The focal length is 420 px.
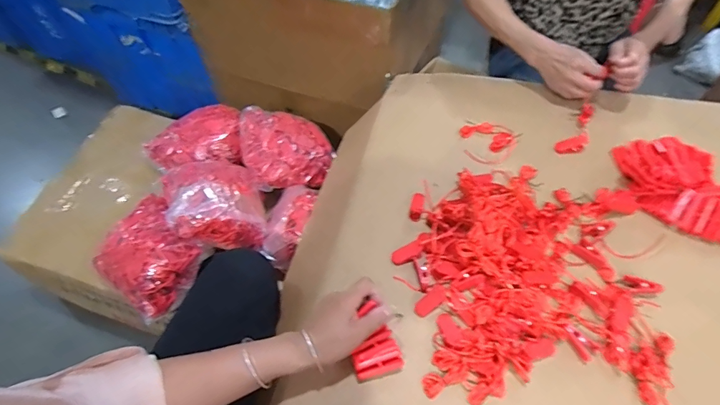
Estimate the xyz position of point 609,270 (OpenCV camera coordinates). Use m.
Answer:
(0.350, 0.095, 0.588)

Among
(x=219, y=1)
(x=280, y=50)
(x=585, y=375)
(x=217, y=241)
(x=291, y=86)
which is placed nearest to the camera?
(x=585, y=375)

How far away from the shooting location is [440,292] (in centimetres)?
57.5

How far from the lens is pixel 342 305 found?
49.1 cm

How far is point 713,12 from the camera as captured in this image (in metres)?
1.587

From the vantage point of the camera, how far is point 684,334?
0.542m

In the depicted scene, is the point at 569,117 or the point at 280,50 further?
the point at 280,50

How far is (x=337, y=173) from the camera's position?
788 millimetres

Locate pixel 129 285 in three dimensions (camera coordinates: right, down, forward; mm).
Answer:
(-407, 147, 738)

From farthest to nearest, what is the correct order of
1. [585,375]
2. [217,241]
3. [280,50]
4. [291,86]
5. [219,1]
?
[291,86] > [280,50] > [219,1] > [217,241] > [585,375]

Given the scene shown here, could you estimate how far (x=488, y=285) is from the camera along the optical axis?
57.7cm

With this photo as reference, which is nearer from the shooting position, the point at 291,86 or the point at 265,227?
the point at 265,227

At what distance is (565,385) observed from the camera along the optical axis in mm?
530

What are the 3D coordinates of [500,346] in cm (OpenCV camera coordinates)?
(17.1, 17.6, 50.9)

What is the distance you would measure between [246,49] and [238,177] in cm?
48.2

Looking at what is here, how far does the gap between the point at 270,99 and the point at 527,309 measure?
988mm

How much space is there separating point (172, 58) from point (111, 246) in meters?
0.682

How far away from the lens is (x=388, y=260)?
0.618 meters

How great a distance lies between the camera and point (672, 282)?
57.7cm

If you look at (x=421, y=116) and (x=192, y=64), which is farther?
(x=192, y=64)

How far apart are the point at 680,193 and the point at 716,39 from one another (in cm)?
123.1

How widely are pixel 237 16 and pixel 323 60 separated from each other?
0.243 m

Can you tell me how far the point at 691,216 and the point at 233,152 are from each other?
829mm
